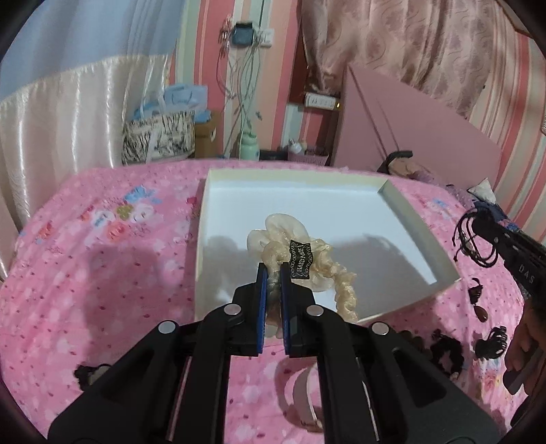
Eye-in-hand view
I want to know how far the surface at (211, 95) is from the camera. Close to 82.3 cm.
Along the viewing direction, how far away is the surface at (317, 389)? Roughly 13.2 cm from the viewpoint.
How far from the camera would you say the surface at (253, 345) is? 6.2 cm, roughly.
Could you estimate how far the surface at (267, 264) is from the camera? The camera is 12.7 cm from the surface at (267, 264).
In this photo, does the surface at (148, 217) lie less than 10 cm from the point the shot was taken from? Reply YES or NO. NO.
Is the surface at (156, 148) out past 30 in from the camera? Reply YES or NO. NO.
